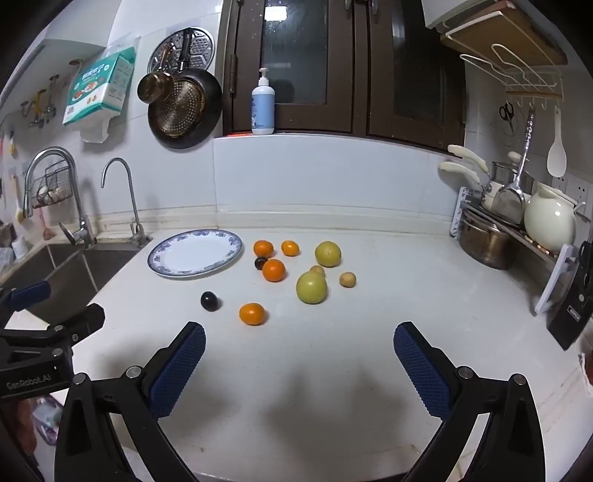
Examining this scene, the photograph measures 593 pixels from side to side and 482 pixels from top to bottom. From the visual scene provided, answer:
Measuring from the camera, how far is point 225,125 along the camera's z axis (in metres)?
0.530

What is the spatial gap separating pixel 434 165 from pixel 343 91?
319 mm

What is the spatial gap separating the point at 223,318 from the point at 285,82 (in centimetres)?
58.6

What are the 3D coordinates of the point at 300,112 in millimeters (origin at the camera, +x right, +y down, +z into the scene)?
(0, -373, 523)

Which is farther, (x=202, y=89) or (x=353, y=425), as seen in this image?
(x=202, y=89)

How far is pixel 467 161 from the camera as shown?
1.657 feet

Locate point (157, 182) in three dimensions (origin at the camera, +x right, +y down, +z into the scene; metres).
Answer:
(-0.407, -0.203, 0.539)

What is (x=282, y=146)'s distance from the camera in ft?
1.667

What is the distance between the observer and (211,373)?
0.712 feet

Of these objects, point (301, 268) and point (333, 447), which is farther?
point (301, 268)

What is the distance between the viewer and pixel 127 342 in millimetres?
231

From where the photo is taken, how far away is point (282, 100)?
1.683 feet

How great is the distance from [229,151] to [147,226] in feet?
1.134

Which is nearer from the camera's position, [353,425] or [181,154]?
[353,425]

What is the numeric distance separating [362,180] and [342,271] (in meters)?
0.267

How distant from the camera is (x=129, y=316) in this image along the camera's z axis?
0.276 meters

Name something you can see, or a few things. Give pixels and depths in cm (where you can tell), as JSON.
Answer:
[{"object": "pot", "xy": [486, 241], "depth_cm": 43.2}, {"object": "empty blue-rimmed white plate", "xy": [163, 269], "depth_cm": 38.4}, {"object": "white jug", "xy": [550, 219]}]

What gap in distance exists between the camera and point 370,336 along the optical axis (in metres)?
0.276
